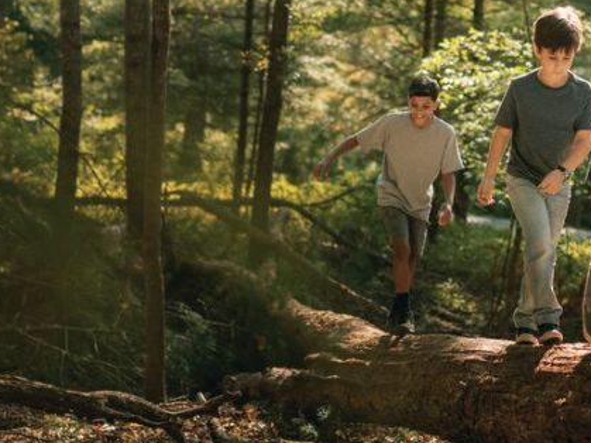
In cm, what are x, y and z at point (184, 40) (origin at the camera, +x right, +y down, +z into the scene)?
(-206, -342, 1981)

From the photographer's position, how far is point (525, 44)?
44.8 ft

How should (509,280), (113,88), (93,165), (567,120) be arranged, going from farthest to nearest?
(113,88), (93,165), (509,280), (567,120)

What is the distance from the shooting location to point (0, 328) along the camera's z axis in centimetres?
1007

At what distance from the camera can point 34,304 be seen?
11350 mm

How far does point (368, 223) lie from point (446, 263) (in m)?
2.02

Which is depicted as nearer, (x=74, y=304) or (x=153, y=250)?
(x=153, y=250)

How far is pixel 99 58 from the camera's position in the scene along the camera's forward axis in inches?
870

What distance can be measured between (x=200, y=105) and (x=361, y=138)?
12775 mm

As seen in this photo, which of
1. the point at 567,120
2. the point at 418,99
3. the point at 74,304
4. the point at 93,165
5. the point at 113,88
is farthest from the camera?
the point at 113,88

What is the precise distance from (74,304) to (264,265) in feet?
11.1

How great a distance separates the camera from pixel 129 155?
38.0ft

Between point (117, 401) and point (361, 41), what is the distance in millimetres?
14227

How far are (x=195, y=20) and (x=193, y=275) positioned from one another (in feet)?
29.5

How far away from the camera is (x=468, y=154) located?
12410mm

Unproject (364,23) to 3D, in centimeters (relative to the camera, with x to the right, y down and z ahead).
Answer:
(138, -391, 2029)

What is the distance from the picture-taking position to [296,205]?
15.5 metres

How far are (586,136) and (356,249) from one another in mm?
9694

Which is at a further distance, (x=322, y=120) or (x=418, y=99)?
(x=322, y=120)

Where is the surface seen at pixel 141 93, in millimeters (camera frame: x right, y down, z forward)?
(-1572, -1326, 10962)

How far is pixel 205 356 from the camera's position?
10551mm

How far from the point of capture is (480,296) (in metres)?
15.4

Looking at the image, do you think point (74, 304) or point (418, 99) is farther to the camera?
point (74, 304)
